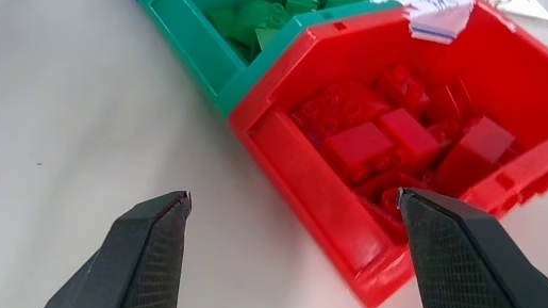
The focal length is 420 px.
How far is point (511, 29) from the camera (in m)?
0.26
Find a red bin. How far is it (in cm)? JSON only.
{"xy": [512, 115], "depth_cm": 26.5}
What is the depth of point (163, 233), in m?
0.08
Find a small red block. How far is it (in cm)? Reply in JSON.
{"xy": [417, 145], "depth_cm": 21.7}
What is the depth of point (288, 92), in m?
0.22
